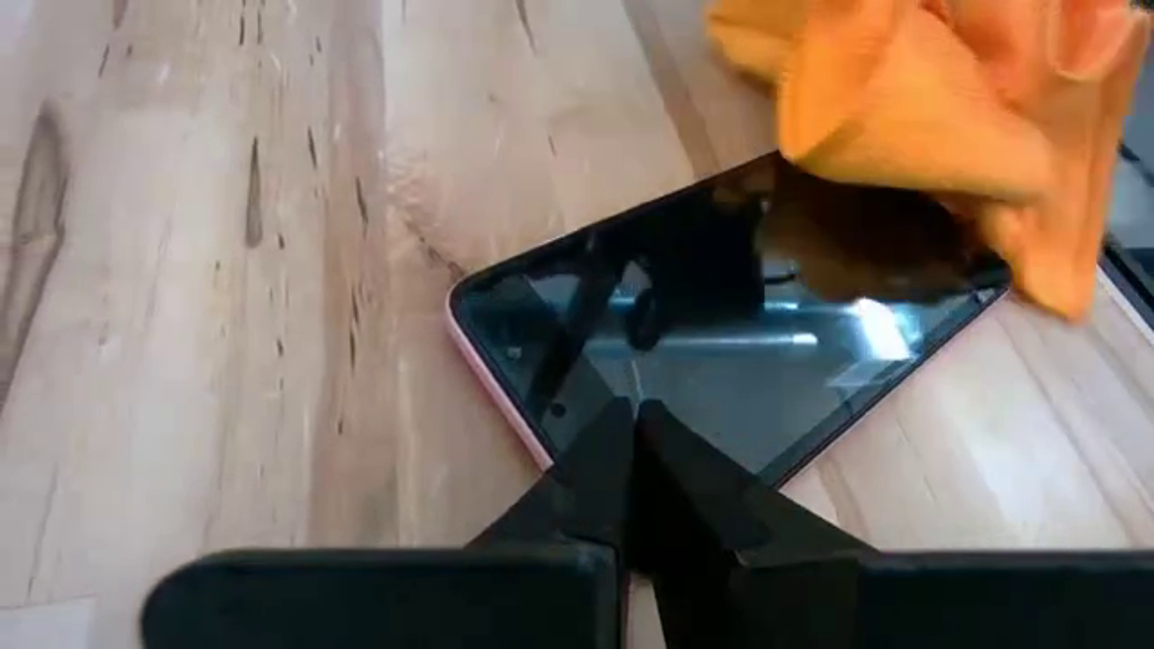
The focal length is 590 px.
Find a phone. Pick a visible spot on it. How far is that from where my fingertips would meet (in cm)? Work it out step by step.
Where the fingertips would meet: at (636, 432), depth ≈ 11.0 cm
Phone: at (646, 309), depth ≈ 12.3 cm
Ahead = object depth - fingertip depth = 12.3 - 11.0 = 1.3 cm
Right of the fingertips ≈ 0.3 cm
Down from the fingertips ≈ -2.4 cm
Distance = sqrt(ahead^2 + right^2 + down^2) = sqrt(1.3^2 + 0.3^2 + (-2.4)^2) = 2.7 cm
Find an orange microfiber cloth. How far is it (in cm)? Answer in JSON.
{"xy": [956, 98], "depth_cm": 13.1}
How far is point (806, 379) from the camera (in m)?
0.123
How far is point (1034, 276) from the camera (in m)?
0.147
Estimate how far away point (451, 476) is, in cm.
10.7
